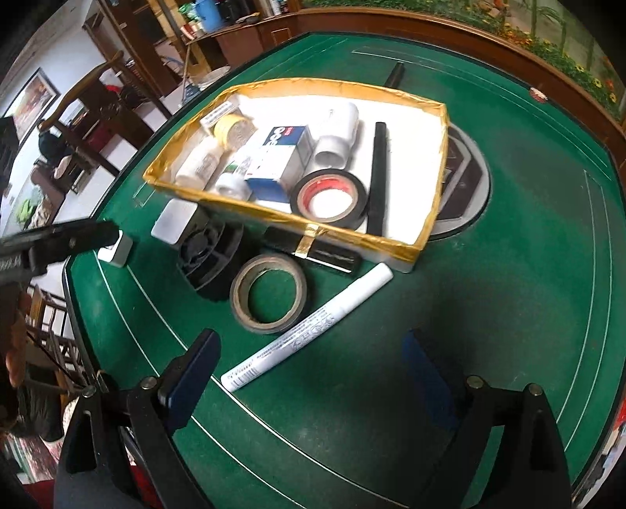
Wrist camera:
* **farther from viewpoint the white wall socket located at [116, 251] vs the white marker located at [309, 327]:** The white wall socket.
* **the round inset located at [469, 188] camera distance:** 7 inches.
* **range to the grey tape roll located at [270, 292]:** 7 inches.
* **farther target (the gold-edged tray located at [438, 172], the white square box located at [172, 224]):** The white square box.
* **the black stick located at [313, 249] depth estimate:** 7 inches.
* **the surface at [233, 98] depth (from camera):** 11 inches.
